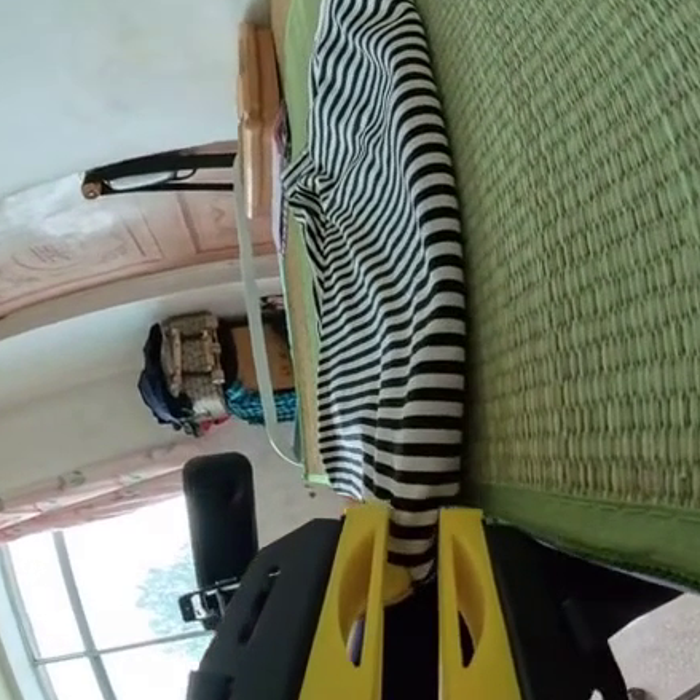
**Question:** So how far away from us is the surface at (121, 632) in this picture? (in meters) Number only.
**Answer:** 3.37

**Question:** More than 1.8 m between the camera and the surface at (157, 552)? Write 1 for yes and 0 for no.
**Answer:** 1

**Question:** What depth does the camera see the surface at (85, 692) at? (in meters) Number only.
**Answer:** 3.17

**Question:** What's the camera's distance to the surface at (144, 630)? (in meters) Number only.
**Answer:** 3.41

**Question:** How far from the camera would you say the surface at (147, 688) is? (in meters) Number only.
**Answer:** 3.31

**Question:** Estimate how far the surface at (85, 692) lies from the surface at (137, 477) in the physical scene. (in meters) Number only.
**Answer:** 2.44

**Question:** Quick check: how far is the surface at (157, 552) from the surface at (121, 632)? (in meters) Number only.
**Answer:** 0.94

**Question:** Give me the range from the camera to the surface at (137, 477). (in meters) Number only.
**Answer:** 3.41

